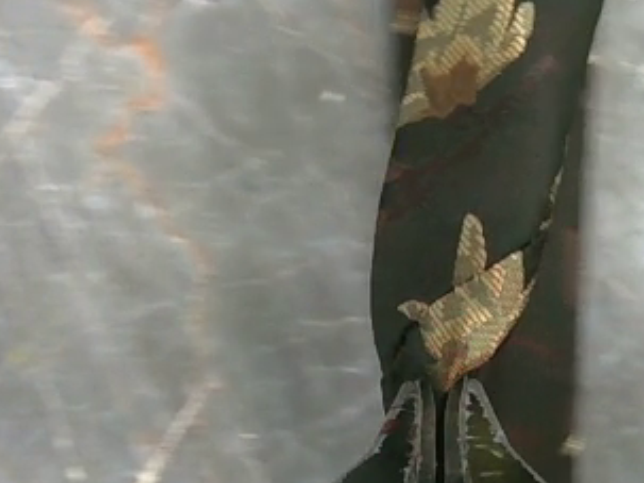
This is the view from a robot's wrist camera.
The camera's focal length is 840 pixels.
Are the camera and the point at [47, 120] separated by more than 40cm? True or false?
false
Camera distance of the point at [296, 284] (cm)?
around 20.4cm
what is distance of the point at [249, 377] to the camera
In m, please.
around 0.212m
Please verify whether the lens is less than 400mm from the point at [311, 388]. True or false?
true
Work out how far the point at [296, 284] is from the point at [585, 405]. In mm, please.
around 75mm
